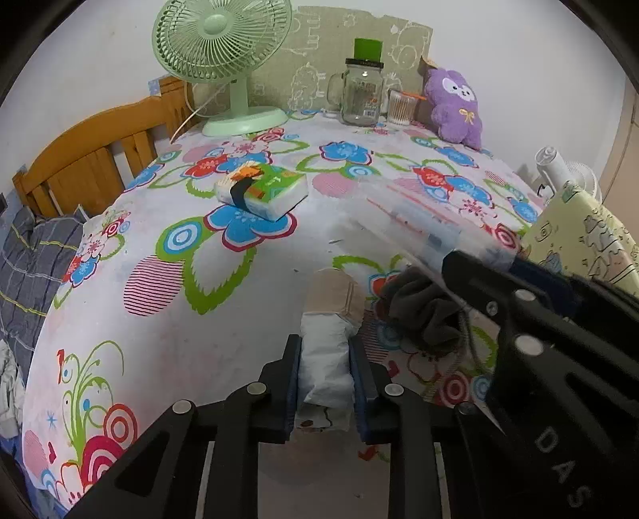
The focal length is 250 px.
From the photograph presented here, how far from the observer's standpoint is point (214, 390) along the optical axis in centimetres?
11.4

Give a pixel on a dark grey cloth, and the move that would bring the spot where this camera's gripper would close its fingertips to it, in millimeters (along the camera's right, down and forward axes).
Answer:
(423, 311), offset (53, -18, -10)

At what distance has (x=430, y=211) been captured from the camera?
11.6 cm

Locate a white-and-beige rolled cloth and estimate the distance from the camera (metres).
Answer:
(328, 343), 0.109 metres

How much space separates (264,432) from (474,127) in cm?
60.8

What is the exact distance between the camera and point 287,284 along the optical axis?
16.0 cm

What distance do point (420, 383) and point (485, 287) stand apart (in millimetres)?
71

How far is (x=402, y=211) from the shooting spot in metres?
0.127

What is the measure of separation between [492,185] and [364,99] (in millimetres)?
270

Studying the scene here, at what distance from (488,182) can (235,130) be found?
43.2cm

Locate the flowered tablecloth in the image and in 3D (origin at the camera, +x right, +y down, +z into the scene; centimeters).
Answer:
[168,311], at (-10.3, 2.2, 14.1)

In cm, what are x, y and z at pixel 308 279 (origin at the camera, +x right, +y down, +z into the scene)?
(-0.9, 0.0, 16.3)

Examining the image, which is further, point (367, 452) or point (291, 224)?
point (291, 224)

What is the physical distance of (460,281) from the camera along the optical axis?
3.58 inches

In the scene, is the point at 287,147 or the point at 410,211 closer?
the point at 410,211

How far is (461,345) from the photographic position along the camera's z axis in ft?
0.442

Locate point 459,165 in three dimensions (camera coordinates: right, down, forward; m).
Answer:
(0.226, -0.188, 0.328)

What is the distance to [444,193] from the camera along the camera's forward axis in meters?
0.252

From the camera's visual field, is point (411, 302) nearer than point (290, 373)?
No

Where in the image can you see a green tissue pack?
(264, 192)

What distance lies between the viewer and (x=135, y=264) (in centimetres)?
16.5
